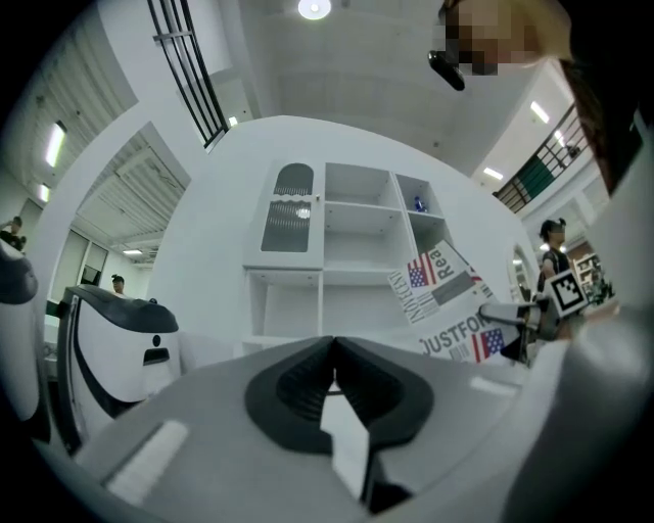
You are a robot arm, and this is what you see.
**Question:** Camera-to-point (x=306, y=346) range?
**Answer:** I'd say 0.088 m.

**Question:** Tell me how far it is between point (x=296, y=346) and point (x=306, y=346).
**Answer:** About 0.006 m apart.

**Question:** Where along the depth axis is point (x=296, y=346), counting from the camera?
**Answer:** Roughly 0.088 m.

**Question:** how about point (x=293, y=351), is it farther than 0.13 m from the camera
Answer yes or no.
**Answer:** no

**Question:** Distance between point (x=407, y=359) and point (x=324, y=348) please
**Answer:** I get 0.051 m.

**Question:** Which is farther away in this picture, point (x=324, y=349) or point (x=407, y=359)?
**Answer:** Point (x=324, y=349) is farther.

